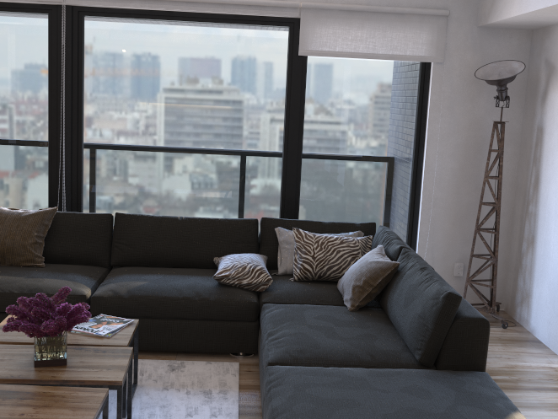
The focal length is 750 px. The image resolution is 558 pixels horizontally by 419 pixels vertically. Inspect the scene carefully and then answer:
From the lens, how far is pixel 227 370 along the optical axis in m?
4.09

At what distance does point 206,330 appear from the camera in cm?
426

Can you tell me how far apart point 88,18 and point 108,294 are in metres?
2.11

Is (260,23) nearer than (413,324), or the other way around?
(413,324)

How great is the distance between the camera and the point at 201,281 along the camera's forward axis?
4.50 metres

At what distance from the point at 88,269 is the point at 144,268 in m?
0.35

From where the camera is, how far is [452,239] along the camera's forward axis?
18.1 ft

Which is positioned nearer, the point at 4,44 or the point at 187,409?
the point at 187,409

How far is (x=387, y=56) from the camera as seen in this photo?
17.3 feet

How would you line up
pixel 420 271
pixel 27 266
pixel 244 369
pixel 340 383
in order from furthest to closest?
pixel 27 266 > pixel 244 369 > pixel 420 271 > pixel 340 383

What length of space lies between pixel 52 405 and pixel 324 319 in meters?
1.56

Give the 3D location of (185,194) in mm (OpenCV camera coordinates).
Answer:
(-686, -110, 5452)

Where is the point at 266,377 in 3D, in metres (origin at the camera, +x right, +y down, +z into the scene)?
(-0.05, 0.72, 3.18)

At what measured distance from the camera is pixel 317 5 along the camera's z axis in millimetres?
5165

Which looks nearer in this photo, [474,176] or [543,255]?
[543,255]

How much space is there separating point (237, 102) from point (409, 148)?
1.30 meters

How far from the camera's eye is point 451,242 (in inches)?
217

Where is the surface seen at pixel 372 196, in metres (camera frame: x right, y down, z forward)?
(0.69, -0.09, 5.52)

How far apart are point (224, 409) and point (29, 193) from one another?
103 inches

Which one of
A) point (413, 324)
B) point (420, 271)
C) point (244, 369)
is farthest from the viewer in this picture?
point (244, 369)

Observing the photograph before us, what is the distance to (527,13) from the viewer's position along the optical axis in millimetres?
4374

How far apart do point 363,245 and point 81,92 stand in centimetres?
228

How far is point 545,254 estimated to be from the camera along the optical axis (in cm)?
490
